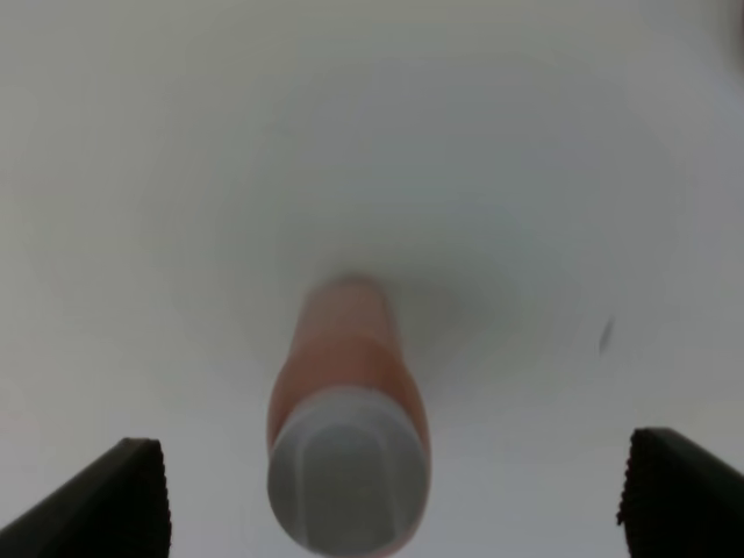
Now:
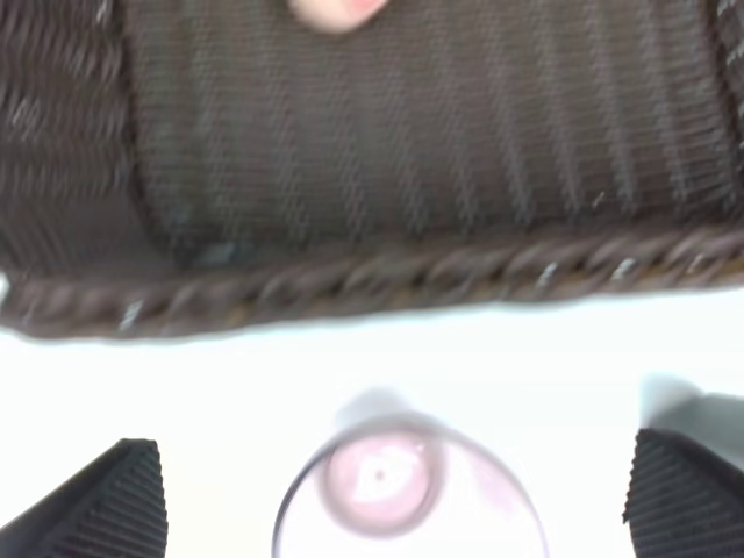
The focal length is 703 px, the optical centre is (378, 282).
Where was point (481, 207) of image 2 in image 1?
out of view
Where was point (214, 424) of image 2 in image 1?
out of view
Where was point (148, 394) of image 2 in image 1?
out of view
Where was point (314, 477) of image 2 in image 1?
out of view
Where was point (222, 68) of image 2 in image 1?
out of view
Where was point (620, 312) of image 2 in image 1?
out of view
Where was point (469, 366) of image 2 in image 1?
out of view
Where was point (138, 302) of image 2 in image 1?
out of view
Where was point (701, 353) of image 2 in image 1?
out of view
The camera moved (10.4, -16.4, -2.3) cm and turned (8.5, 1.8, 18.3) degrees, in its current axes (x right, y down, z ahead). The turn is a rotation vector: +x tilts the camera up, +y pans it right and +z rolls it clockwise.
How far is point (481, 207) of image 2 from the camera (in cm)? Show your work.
Match in image 1: out of view, so can't triangulate
Depth by eye ≈ 26.8 cm
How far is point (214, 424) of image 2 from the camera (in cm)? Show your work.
Match in image 1: out of view, so can't triangulate
Depth by eye ≈ 26.2 cm
